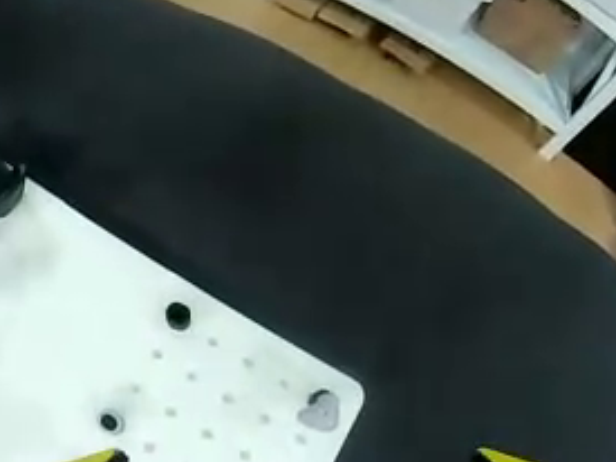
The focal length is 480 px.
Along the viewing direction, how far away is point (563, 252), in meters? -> around 0.314 meters
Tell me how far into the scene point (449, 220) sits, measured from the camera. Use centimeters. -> around 29.8 centimeters
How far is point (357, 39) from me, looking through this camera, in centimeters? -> around 157.0 centimeters
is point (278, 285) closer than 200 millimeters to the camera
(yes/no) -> no
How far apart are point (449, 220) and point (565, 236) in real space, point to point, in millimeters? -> around 107 millimeters
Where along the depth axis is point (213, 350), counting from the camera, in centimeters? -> around 21.9 centimeters
